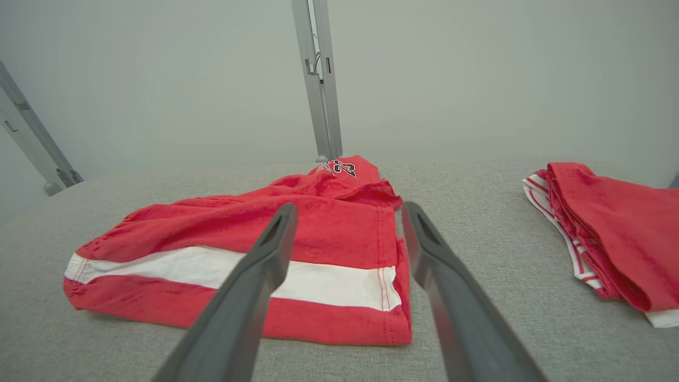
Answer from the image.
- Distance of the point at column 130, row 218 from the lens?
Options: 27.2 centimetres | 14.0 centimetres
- 27.2 centimetres
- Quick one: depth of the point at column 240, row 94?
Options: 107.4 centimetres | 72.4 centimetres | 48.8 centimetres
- 72.4 centimetres
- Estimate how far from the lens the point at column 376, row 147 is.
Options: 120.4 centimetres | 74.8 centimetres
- 74.8 centimetres
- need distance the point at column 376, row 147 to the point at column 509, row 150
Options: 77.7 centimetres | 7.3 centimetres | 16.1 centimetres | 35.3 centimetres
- 35.3 centimetres
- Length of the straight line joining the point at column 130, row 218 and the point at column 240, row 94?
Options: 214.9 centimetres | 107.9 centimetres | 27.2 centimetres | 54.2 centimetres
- 54.2 centimetres
